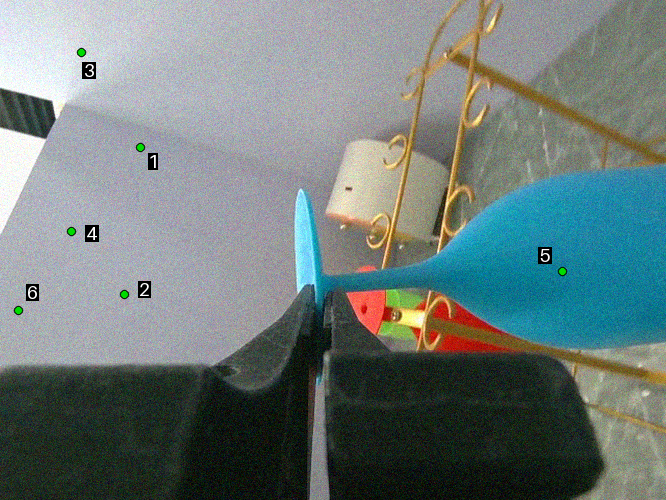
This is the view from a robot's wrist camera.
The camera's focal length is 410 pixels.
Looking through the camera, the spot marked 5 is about 5.9 inches away.
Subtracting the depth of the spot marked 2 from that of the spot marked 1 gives 5.1 inches.
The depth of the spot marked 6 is 30.6 inches.
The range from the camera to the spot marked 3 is 32.4 inches.
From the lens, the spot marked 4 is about 33.9 inches away.
